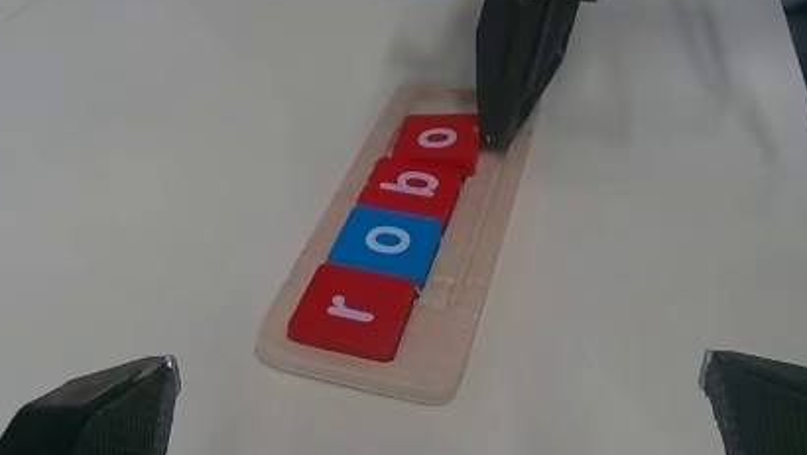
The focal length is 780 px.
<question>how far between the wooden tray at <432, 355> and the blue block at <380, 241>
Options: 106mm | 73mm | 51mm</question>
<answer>51mm</answer>
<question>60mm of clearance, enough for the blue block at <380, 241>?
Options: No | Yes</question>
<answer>Yes</answer>
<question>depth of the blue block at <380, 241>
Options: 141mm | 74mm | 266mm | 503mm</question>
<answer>266mm</answer>
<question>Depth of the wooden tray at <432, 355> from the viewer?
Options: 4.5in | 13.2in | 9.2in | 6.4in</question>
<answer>9.2in</answer>
